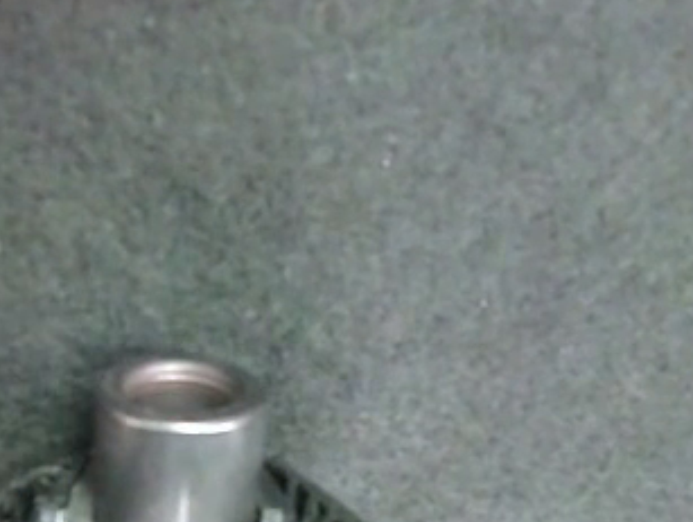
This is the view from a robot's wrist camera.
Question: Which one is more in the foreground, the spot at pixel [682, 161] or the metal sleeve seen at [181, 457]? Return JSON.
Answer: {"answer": "metal sleeve seen at [181, 457]"}

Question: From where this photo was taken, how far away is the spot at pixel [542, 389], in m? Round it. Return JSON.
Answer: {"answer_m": 0.14}

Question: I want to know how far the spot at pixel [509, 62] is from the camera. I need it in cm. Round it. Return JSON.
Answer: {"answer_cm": 13}

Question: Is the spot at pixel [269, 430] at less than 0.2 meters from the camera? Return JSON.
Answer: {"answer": true}

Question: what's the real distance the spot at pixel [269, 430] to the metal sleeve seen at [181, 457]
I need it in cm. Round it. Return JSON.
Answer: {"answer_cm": 3}

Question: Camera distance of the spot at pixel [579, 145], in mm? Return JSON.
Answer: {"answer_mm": 138}

